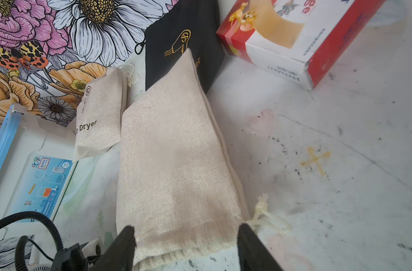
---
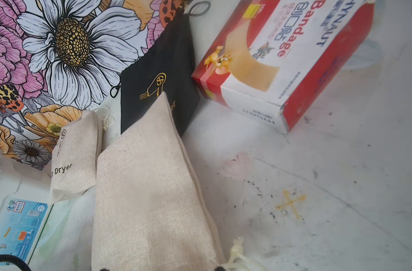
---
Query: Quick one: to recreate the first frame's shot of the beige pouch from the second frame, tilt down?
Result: Yes.
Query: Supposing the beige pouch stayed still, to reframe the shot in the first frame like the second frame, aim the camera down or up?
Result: Up.
